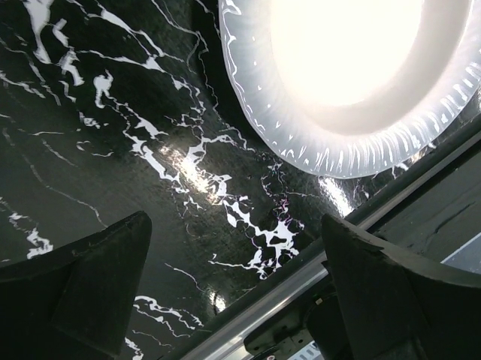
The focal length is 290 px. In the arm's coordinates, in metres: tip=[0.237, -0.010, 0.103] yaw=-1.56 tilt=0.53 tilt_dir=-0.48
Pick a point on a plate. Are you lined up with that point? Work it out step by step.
Plate: at (346, 85)
Going straight down, the gripper lands at: (208, 163)
Error right in the image ~ 0.108 m
Error up in the image ~ 0.059 m
Image right, in the arm's axes = (cos(yaw), sin(yaw)) = (cos(-1.56), sin(-1.56)) = (0.011, -1.000)
Image up, in the arm's axes = (-sin(yaw), cos(yaw)) = (1.000, 0.011)
Move = error right * image right + error up * image up = 0.108 * (0.011, -1.000) + 0.059 * (1.000, 0.011) = (0.060, -0.107) m
Goal = tip + move = (0.237, -0.010) + (0.060, -0.107) = (0.297, -0.117) m
Length of the move = sqrt(0.060**2 + (-0.107)**2) = 0.123 m
Lined up (within 0.02 m)? 0.123 >= 0.02, so no
